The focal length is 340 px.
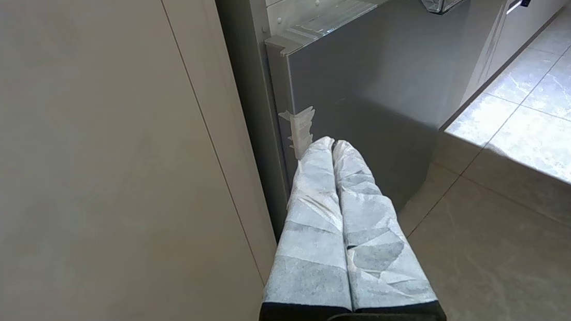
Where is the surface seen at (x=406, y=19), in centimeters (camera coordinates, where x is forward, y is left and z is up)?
(61.0, -22.1, 25.8)

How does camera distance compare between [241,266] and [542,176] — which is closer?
[241,266]

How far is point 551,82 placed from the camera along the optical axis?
1568mm

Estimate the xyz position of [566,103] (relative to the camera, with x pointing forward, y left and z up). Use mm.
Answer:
(1459, -1275, 261)

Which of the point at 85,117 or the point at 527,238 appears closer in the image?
the point at 85,117

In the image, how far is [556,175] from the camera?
1.20 metres

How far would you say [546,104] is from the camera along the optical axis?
1.47 meters

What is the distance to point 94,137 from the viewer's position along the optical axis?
452mm

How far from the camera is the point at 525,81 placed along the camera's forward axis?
159.4cm

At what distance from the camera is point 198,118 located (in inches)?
20.08

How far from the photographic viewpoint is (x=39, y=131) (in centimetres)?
40.6

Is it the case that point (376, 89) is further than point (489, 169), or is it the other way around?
point (489, 169)

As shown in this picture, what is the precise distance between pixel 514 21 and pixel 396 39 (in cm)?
115.5

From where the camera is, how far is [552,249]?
3.333 ft

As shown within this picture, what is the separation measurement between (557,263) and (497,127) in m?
0.63

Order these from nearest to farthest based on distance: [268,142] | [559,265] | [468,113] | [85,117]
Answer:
[85,117], [268,142], [559,265], [468,113]

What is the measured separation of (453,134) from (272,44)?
118.2 centimetres

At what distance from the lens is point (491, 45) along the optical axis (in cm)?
132.8

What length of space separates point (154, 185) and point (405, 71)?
0.54 m

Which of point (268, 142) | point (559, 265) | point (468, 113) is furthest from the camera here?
point (468, 113)

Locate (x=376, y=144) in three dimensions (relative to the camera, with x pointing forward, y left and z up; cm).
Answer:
(77.8, -21.4, 3.7)

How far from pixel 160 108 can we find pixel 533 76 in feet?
6.04

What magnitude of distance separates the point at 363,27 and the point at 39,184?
1.648ft
